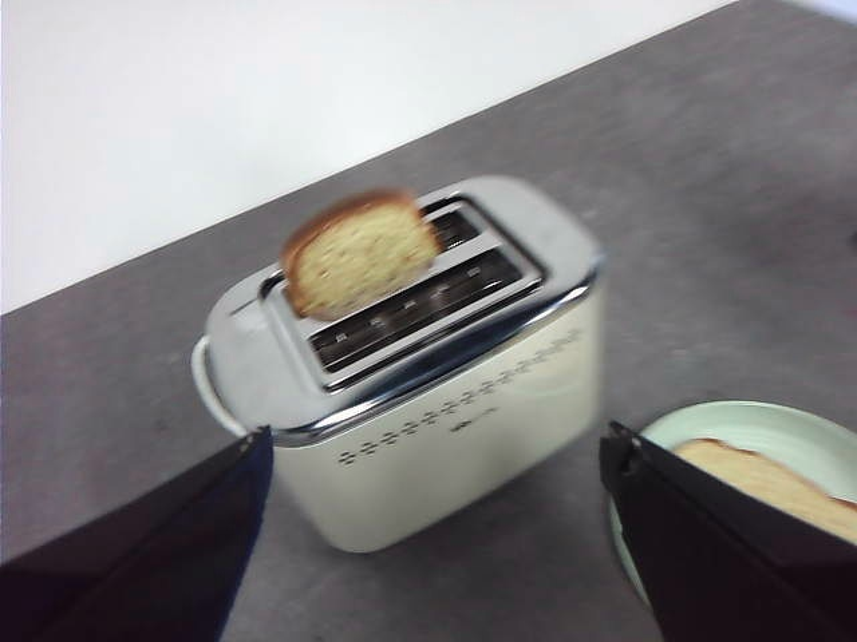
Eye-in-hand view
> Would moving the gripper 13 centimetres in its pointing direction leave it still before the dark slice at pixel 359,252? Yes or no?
yes
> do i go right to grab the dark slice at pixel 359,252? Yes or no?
no
